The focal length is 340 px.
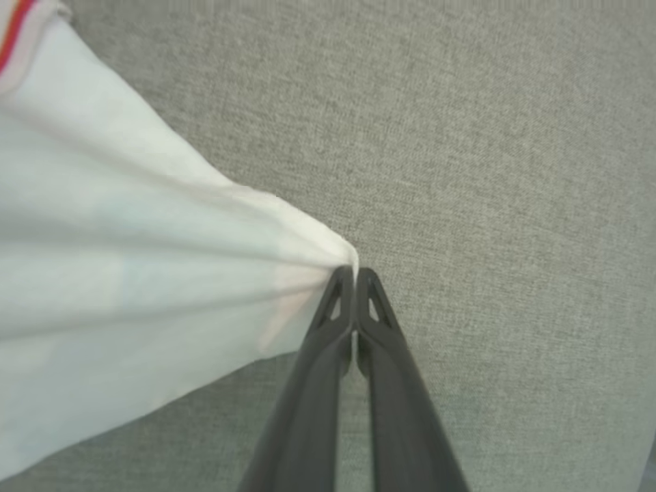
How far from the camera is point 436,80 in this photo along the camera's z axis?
11.3 centimetres

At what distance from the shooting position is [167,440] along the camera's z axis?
0.098 meters

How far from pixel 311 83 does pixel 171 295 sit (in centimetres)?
7.4

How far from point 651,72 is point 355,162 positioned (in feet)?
0.538

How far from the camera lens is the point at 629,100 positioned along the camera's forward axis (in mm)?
143

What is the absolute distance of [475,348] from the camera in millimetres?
124

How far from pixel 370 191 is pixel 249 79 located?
49mm

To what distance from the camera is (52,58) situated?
8.1 cm

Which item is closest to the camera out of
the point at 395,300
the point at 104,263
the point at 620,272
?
the point at 104,263

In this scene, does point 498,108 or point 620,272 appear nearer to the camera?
point 498,108

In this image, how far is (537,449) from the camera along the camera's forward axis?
0.136m

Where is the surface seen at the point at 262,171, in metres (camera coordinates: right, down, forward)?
(-0.019, -0.022, 0.099)

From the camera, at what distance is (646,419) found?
15.8 cm

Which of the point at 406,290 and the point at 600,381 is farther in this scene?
the point at 600,381

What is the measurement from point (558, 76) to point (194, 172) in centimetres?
14.4

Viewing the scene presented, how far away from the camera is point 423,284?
0.116 meters

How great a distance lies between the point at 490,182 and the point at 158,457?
0.141m

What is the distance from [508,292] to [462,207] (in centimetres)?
3.9

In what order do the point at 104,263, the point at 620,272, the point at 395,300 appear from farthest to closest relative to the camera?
the point at 620,272
the point at 395,300
the point at 104,263

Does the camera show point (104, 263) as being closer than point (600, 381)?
Yes

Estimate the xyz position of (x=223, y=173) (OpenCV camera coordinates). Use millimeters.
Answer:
(-30, -21, 96)

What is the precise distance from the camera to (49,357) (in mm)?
87

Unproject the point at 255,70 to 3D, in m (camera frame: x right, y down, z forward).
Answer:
(-0.021, -0.051, 0.097)
